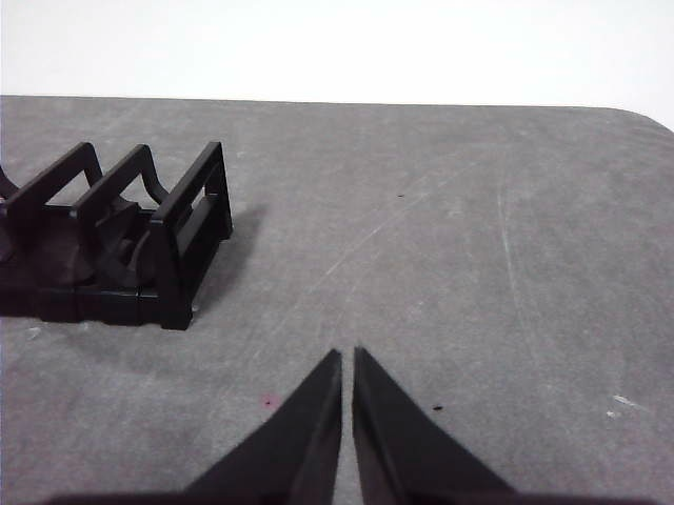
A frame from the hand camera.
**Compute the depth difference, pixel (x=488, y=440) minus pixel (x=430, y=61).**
About -42.3 centimetres

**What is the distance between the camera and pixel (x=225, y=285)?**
About 33.2 centimetres

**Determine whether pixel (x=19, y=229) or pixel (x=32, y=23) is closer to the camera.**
Pixel (x=19, y=229)

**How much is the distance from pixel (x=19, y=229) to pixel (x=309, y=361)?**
About 18.2 centimetres

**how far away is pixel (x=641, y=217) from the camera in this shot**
About 42.6 centimetres

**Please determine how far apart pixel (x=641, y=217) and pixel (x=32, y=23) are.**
About 76.5 centimetres

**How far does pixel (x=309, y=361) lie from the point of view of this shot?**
About 27.5 centimetres

